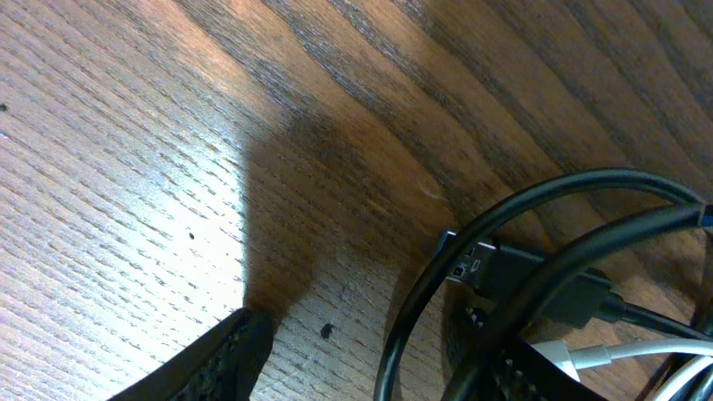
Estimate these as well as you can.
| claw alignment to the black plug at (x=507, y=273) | 4 cm to the right, 2 cm up. |
